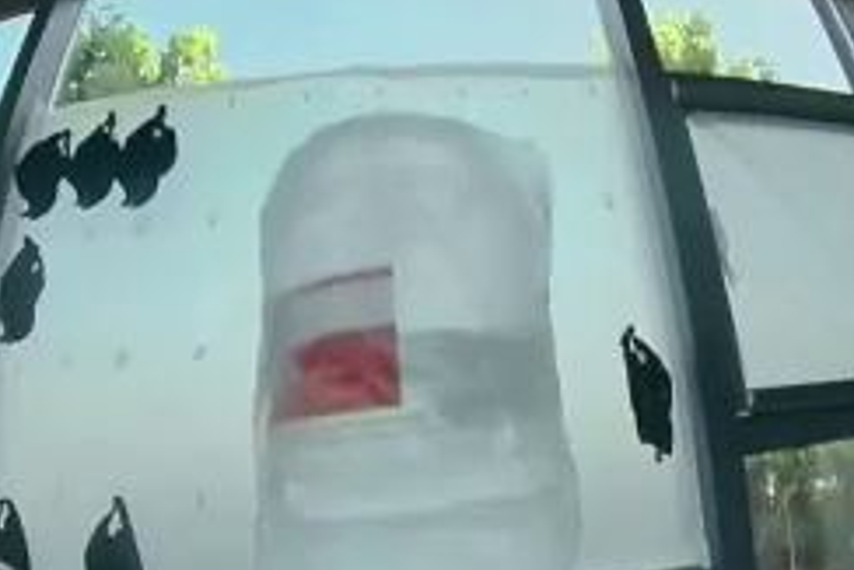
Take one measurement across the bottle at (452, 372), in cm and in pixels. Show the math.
Actual span ≈ 23.1 cm
Edges: (260, 372), (558, 372)
Span in the image = 558 − 260 = 298 px
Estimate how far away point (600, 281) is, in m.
1.16
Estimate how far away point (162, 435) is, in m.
1.04
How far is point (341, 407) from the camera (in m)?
0.35
